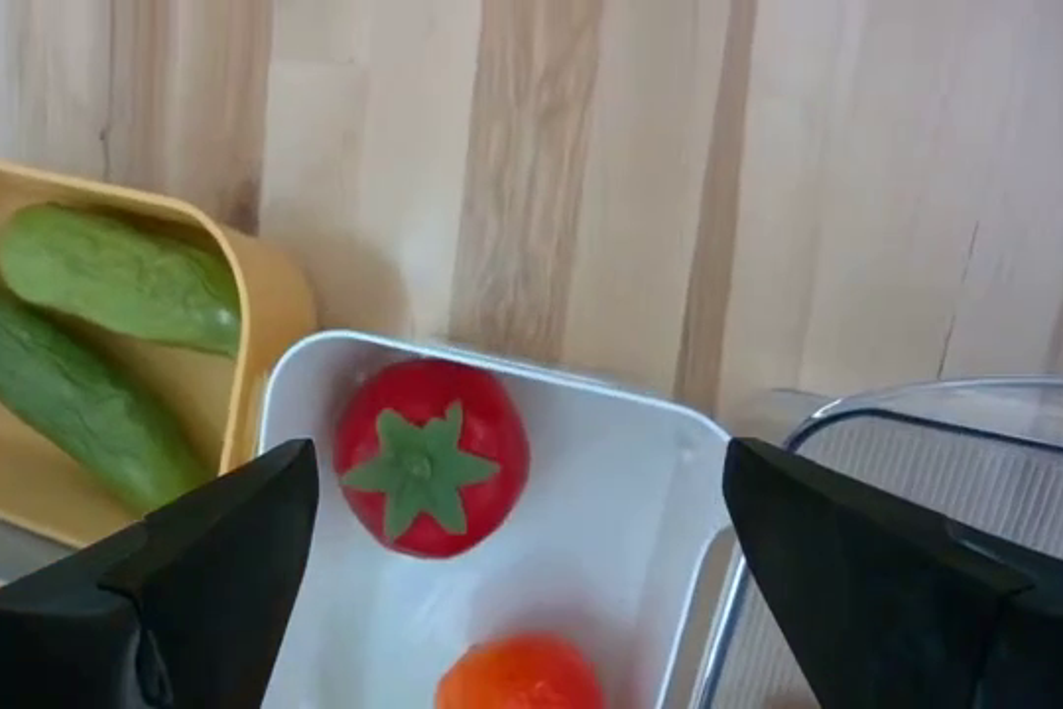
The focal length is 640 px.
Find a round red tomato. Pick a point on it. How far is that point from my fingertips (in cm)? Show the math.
Where the fingertips would meet: at (522, 472), depth ≈ 11.0 cm
Round red tomato: at (432, 453), depth ≈ 19.5 cm
Forward = object depth − fingertip depth = 19.5 − 11.0 = 8.5 cm
Right of the fingertips ≈ -2.0 cm
Down from the fingertips ≈ 0.9 cm
Total distance = √(forward² + right² + down²) = √(8.5² + (-2.0)² + 0.9²) = 8.8 cm
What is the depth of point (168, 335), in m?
0.242
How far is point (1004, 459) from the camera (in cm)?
22.6
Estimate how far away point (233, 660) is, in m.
0.078
